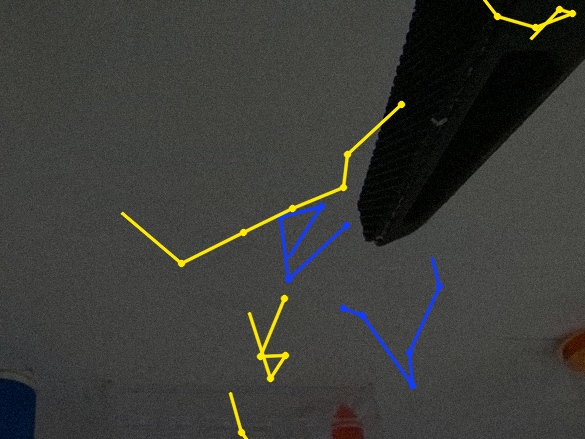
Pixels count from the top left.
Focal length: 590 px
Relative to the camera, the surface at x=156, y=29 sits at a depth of 23.8 centimeters.
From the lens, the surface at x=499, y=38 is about 8.0 centimeters away.
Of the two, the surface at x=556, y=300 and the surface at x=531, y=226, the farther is the surface at x=556, y=300.
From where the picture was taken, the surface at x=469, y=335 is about 48.6 centimeters away.
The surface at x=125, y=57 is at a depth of 24.7 centimeters.
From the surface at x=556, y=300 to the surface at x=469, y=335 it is 6.7 centimeters.
